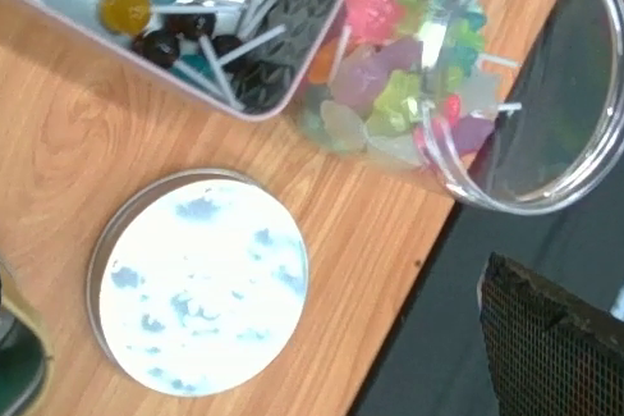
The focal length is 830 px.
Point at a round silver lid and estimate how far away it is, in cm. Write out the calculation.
Pixel: (197, 278)
Edge pixels: (129, 374), (265, 192)
Size in the image = √((265 − 129)² + (374 − 192)²) = 227 px
True size ≈ 8.3 cm
Depth = focal length × true size ÷ size in the image = 830 × 8.3 ÷ 227 = 30.3 cm
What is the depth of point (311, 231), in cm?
33.8
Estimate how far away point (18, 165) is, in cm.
28.1
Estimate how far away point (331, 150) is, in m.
0.311
